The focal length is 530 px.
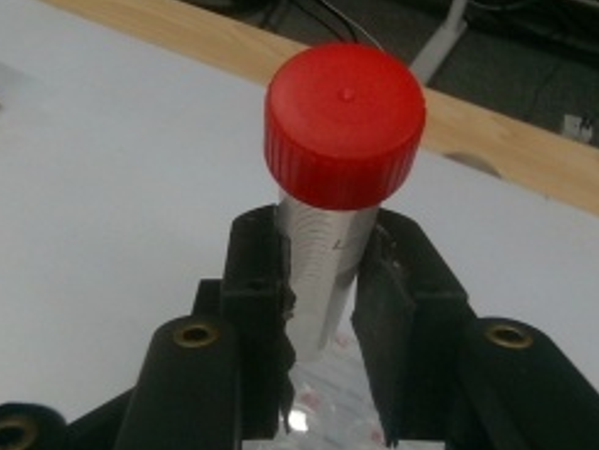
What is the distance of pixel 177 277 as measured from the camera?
0.277 m

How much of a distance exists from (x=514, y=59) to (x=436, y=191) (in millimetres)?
1462

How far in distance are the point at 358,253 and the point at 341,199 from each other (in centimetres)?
2.6

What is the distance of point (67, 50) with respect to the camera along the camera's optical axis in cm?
39.0

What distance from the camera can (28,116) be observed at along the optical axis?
341mm

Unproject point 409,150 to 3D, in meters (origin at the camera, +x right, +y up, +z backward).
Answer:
(0.012, 0.008, -0.058)

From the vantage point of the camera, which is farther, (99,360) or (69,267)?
(69,267)

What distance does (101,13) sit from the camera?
0.463 m

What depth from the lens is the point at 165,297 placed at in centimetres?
26.8

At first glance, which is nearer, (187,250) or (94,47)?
(187,250)

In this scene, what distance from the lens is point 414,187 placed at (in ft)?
1.107

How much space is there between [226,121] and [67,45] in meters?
0.148

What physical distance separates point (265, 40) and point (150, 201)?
0.221 m

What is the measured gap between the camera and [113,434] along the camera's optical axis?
65mm

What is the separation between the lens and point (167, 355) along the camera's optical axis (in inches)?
2.59

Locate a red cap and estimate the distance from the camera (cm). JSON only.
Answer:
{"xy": [343, 125], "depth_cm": 5.5}

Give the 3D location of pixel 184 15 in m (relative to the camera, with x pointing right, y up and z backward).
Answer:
(-0.105, 0.190, -0.476)

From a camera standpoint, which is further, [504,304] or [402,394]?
[504,304]
